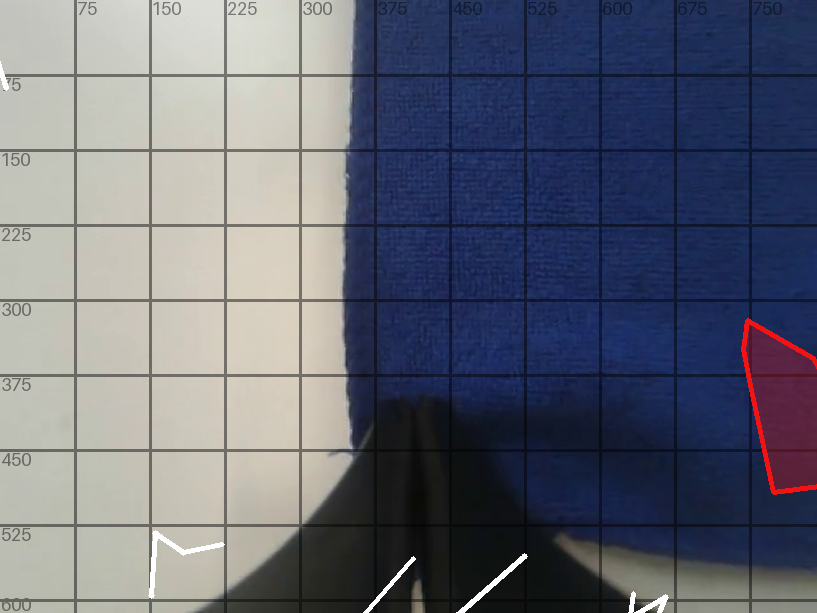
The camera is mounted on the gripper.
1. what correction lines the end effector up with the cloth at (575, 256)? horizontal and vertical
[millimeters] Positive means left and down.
-31, -33
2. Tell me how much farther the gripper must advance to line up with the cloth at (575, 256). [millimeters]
14
